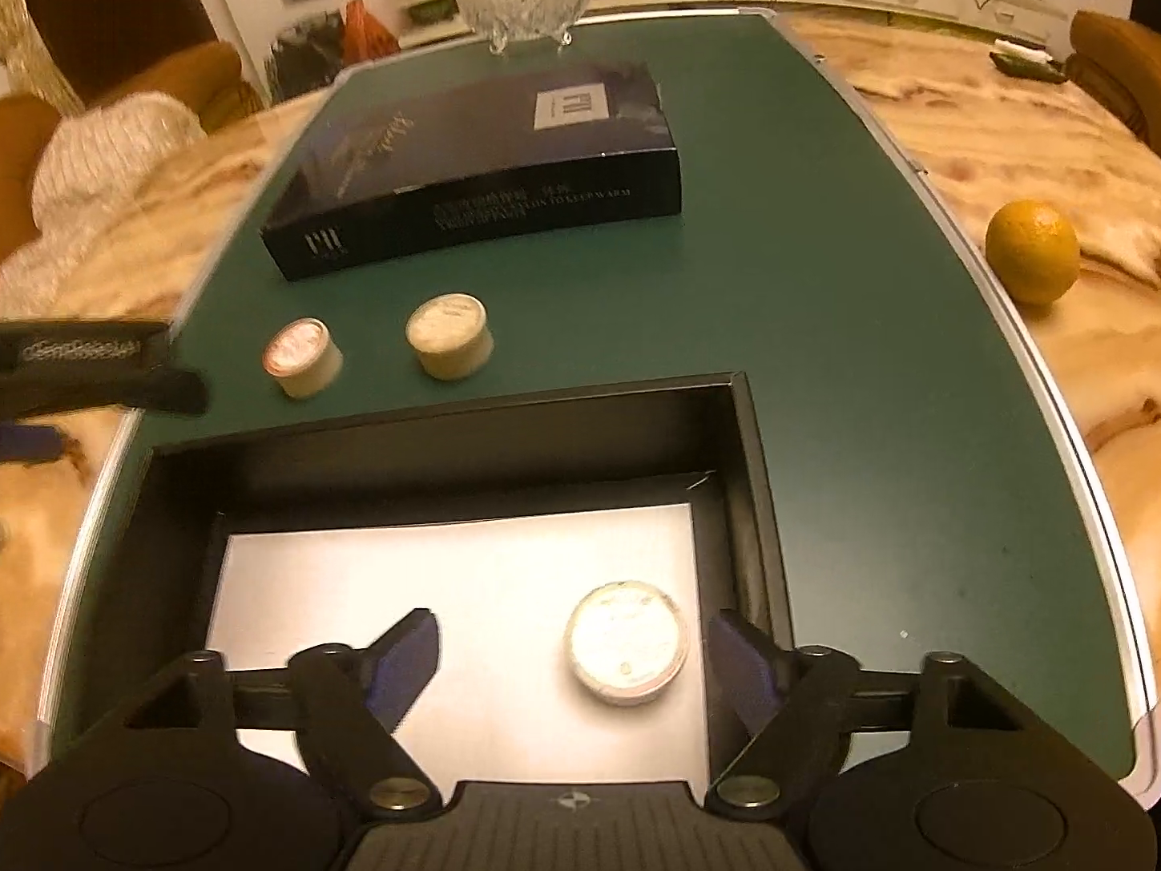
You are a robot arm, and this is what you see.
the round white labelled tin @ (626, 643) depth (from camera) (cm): 19.2
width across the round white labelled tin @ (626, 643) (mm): 42
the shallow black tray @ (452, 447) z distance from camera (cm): 23.2
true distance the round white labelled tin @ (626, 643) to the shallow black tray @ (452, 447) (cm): 10.1
